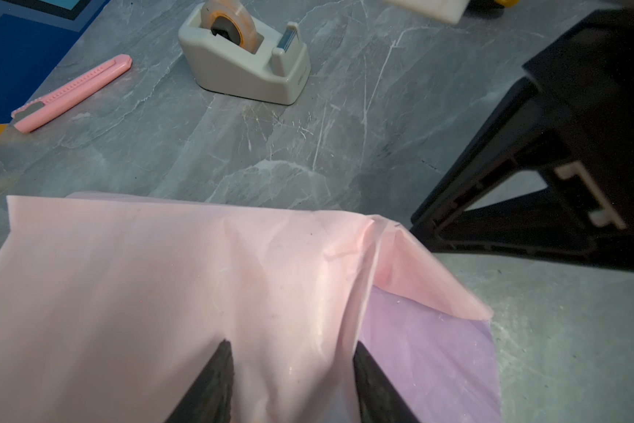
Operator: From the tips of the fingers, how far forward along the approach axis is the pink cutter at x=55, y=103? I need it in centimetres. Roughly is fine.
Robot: 24 cm.
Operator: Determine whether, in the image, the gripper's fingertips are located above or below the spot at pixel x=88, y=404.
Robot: Above.
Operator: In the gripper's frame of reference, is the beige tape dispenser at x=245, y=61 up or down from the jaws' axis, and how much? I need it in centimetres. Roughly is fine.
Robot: Up by 10 cm.
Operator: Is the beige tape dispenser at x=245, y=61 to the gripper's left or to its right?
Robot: Left.
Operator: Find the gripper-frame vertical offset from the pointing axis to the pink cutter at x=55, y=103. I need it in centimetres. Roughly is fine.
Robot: Up by 7 cm.
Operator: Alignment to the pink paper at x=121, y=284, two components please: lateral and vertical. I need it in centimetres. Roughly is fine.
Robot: Left by 8 cm; up by 1 cm.
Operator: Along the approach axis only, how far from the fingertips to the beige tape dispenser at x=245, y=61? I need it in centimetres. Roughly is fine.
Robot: 19 cm.
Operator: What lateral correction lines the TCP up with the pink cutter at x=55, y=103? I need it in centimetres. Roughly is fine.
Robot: Left by 26 cm.
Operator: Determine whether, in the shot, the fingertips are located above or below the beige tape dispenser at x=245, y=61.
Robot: Below.
